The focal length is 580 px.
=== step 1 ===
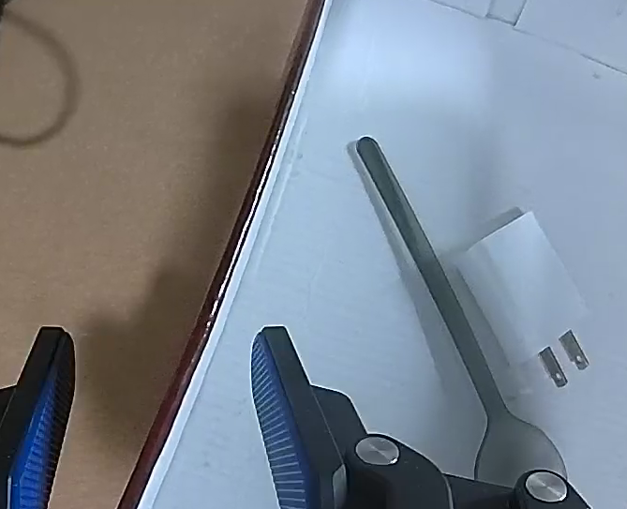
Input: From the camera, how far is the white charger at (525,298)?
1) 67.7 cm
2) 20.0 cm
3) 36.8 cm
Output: 2
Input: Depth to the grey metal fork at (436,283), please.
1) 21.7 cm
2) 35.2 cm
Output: 1
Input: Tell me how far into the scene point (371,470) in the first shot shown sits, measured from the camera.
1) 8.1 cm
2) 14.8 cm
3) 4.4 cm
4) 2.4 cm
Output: 1
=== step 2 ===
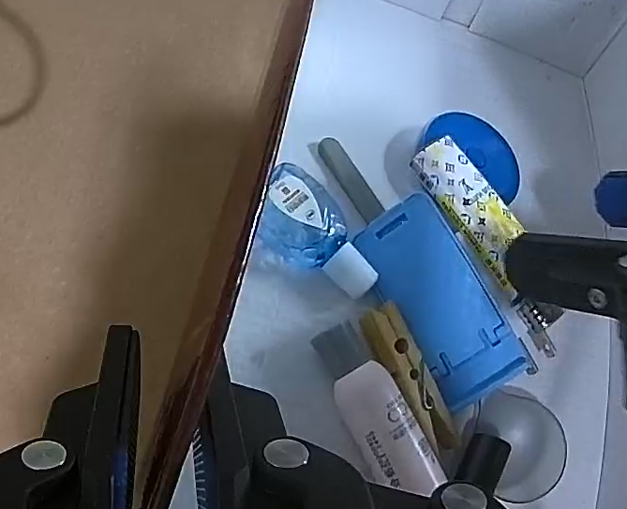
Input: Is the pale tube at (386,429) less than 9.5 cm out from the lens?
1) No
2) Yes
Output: 1
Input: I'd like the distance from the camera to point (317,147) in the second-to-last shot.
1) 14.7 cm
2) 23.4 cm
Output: 2
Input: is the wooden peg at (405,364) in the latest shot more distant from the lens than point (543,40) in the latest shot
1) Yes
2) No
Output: 2
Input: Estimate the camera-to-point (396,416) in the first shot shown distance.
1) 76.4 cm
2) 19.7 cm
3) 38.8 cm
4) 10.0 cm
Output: 2
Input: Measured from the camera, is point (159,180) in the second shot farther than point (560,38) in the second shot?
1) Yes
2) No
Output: 2
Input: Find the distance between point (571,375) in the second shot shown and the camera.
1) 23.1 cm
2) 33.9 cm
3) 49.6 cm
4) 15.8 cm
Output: 1
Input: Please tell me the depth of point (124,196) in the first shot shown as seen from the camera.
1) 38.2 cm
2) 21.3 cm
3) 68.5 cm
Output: 2
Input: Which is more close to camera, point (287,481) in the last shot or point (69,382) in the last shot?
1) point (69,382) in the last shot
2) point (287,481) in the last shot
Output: 2
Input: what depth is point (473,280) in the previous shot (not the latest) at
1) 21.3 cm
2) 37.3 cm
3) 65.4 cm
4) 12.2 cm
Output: 1
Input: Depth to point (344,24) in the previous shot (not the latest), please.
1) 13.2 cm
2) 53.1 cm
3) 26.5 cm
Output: 3
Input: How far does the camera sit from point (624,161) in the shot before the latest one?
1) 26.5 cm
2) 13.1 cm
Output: 1
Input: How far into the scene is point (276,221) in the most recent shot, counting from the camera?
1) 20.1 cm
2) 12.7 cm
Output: 1
